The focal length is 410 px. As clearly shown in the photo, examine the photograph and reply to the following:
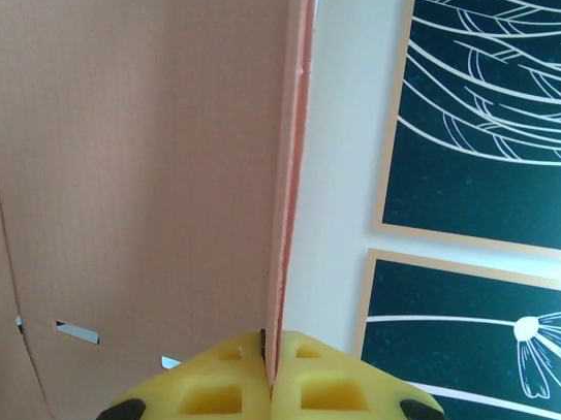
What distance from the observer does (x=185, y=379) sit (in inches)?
2.76

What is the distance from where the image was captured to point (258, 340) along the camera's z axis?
3.37 inches

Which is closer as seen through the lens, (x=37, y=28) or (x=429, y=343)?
(x=37, y=28)

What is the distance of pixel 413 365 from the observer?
47.3cm

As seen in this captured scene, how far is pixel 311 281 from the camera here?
1.666ft

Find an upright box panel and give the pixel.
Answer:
[287, 162]

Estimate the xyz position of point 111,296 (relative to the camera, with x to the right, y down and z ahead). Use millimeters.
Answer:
(-51, 26, 119)

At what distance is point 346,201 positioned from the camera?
1.665ft

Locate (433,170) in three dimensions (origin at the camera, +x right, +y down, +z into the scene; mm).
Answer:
(180, -46, 488)

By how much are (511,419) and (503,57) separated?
1.322ft

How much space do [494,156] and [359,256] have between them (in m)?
0.191

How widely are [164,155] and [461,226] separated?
17.45 inches

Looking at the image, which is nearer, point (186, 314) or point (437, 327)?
point (186, 314)

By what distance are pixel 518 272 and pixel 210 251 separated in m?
0.453

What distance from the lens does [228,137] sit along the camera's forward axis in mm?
93

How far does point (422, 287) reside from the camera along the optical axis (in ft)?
1.571

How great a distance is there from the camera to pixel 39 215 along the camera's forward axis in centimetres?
12.0

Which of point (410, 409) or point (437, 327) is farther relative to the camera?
point (437, 327)
